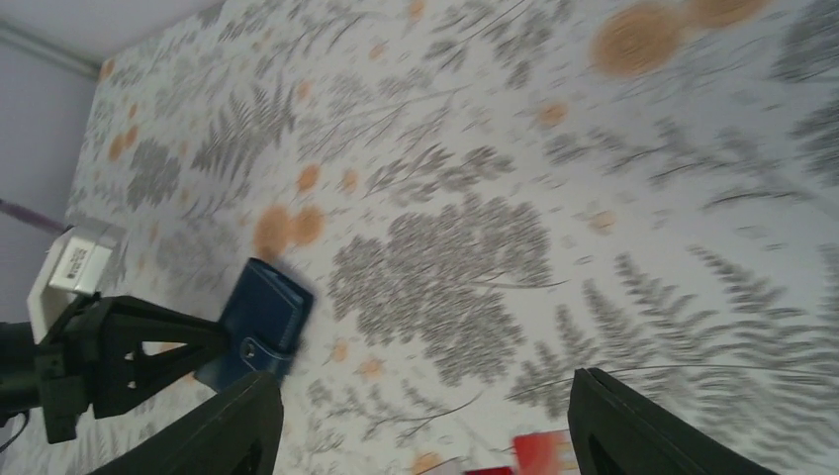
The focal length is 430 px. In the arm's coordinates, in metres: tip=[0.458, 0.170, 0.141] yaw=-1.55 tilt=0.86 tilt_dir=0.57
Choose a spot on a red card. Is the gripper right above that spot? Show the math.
Red card: pixel (540, 451)
Where the gripper would land: (576, 371)
Offset right in the picture ≈ -0.021 m
Offset up in the picture ≈ -0.037 m
Picture right, in the arm's axes = (cos(yaw), sin(yaw)) = (cos(-1.55), sin(-1.55)) = (0.021, -1.000)
Picture up, in the arm's axes = (-sin(yaw), cos(yaw)) = (1.000, 0.021)
Move = offset right × picture right + offset up × picture up = -0.021 × (0.021, -1.000) + (-0.037) × (1.000, 0.021) = (-0.037, 0.020) m
New position = tip + move = (0.458, 0.170) + (-0.037, 0.020) = (0.421, 0.190) m
Length of the move = √((-0.037)² + 0.020²) = 0.042 m
Lined up (within 0.02 m)? 0.042 ≥ 0.02, so no
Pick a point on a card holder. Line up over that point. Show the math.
Card holder: pixel (259, 322)
Where the gripper would land: (576, 371)
Offset right in the picture ≈ -0.216 m
Offset up in the picture ≈ 0.032 m
Picture right, in the arm's axes = (cos(yaw), sin(yaw)) = (cos(-1.55), sin(-1.55)) = (0.021, -1.000)
Picture up, in the arm's axes = (-sin(yaw), cos(yaw)) = (1.000, 0.021)
Move = offset right × picture right + offset up × picture up = -0.216 × (0.021, -1.000) + 0.032 × (1.000, 0.021) = (0.027, 0.217) m
New position = tip + move = (0.458, 0.170) + (0.027, 0.217) = (0.485, 0.387) m
Length of the move = √(0.027² + 0.217²) = 0.219 m
Already lined up (within 0.02 m)? 0.219 ≥ 0.02, so no
